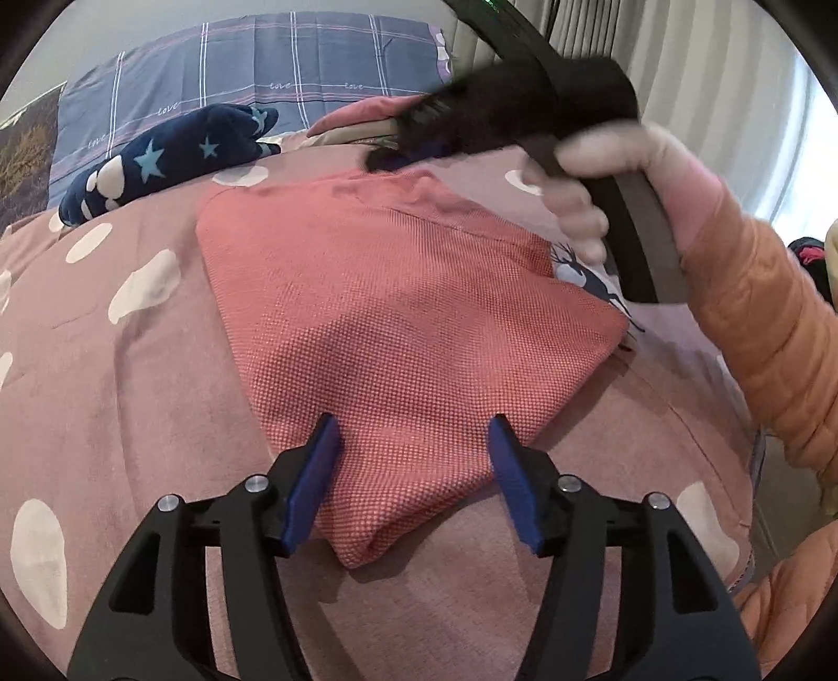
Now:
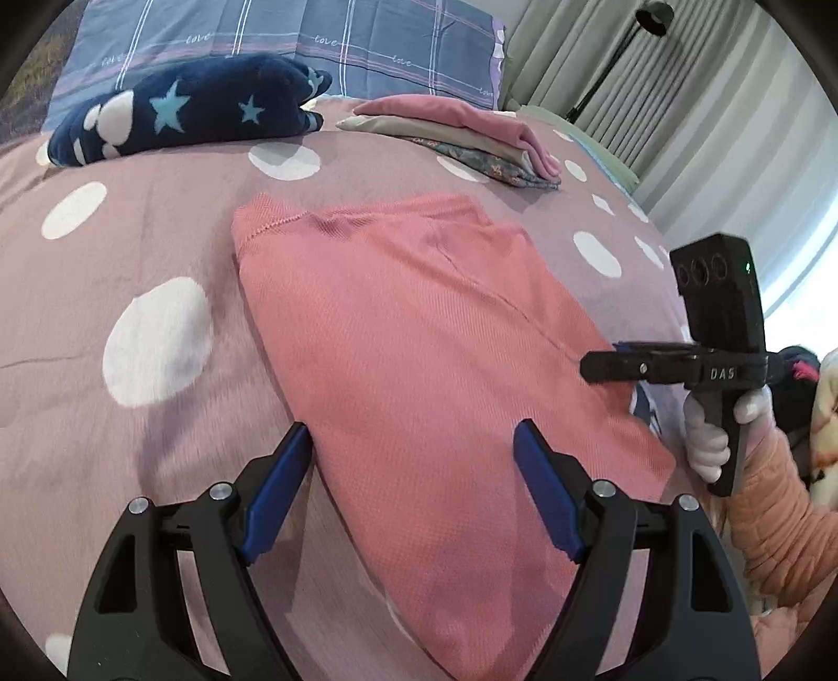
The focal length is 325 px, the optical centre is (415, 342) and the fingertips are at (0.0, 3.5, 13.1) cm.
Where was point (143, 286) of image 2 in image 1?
[138, 267]
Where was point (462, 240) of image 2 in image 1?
[372, 187]
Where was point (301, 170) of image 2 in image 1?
[253, 180]
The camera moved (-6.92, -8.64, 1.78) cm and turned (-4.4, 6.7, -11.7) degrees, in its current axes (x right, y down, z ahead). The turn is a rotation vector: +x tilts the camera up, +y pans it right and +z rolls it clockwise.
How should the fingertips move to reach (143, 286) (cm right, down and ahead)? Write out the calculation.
Same point in image 1: (138, 267)
Lens distortion: too large to triangulate
Estimated depth ≈ 12.4 cm
Right of the camera ≈ -14.3 cm
Down from the camera ≈ -3.0 cm
Offset = (right, down, depth) − fingertips = (-14.3, -3.0, 12.4) − (0.0, 3.5, 13.1) = (-14.3, -6.5, -0.7) cm
If I closed now, would that point be between the fingertips? no
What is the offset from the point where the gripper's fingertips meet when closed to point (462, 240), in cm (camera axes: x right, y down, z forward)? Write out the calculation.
Same point in image 1: (372, 187)
Lens distortion: too large to triangulate
Estimated depth ≈ 21.8 cm
Right of the camera ≈ 3.2 cm
Down from the camera ≈ -7.1 cm
Offset = (right, down, depth) − fingertips = (3.2, -7.1, 21.8) − (0.0, 3.5, 13.1) = (3.2, -10.6, 8.7) cm
If I closed now, would that point be between the fingertips? no
